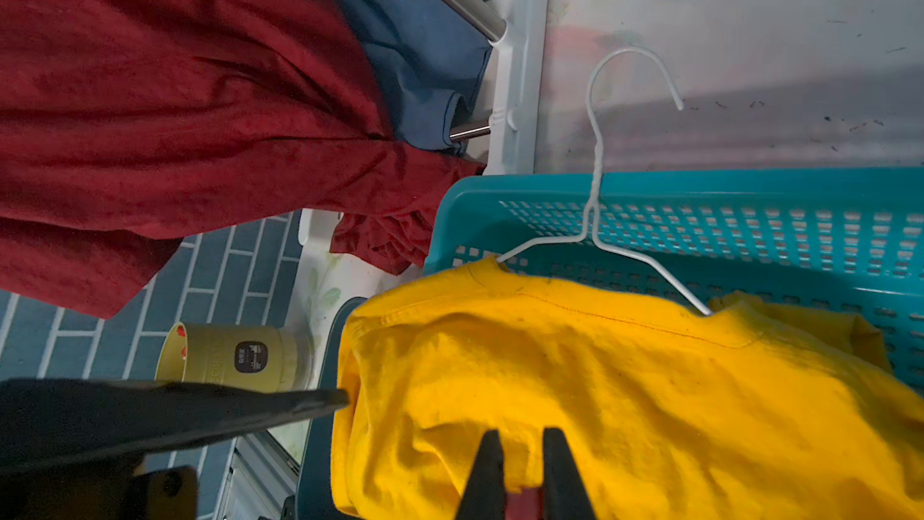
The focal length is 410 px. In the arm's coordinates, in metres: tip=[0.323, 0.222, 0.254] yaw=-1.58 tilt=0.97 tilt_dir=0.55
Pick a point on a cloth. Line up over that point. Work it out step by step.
Cloth: pixel (755, 446)
Spot straight below the gripper: (696, 398)
Error right in the image ≈ 0.022 m
Error up in the image ≈ -0.017 m
Image right, in the arm's axes = (cos(yaw), sin(yaw)) = (cos(-1.58), sin(-1.58)) = (-0.009, -1.000)
Image up, in the arm's axes = (-sin(yaw), cos(yaw)) = (1.000, -0.009)
Move = error right × image right + error up × image up = 0.022 × (-0.009, -1.000) + (-0.017) × (1.000, -0.009) = (-0.017, -0.022) m
Goal = tip + move = (0.323, 0.222) + (-0.017, -0.022) = (0.306, 0.200) m
Distance to move = √((-0.017)² + (-0.022)²) = 0.028 m
Already lined up (within 0.02 m)? 0.028 ≥ 0.02, so no
